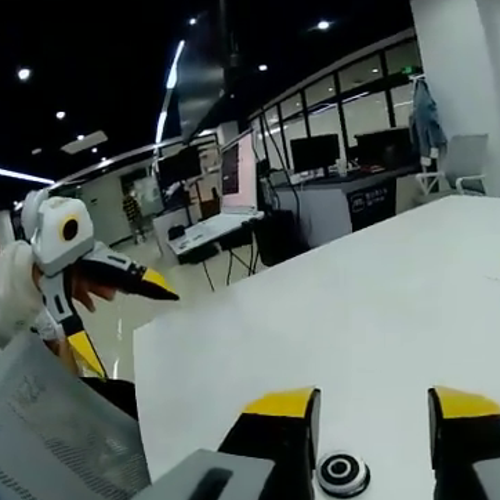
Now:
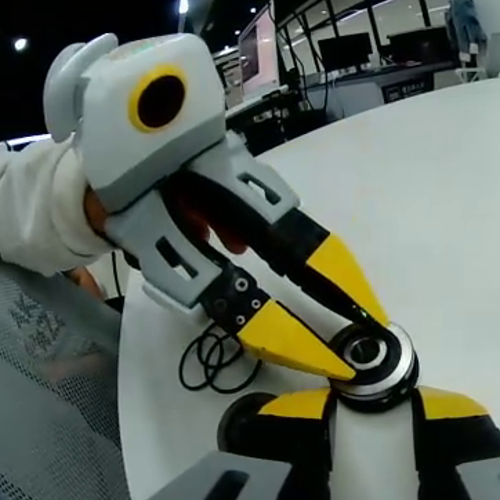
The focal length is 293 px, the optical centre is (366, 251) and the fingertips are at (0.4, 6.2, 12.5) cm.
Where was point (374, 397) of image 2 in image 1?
[344, 491]
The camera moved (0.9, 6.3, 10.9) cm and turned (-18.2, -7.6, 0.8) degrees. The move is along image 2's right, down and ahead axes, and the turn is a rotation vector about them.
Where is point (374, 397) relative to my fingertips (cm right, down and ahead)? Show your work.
In image 1: (344, 491)
Lens distortion: too large to triangulate
Estimated depth ≈ 11.1 cm
Right of the camera ≈ 0.3 cm
Down from the camera ≈ 6.1 cm
From the fingertips = (right, down, depth) − fingertips = (0.3, 6.1, 11.1) − (0.4, 6.2, 12.5) = (-0.1, -0.1, -1.4) cm
Between the fingers? yes
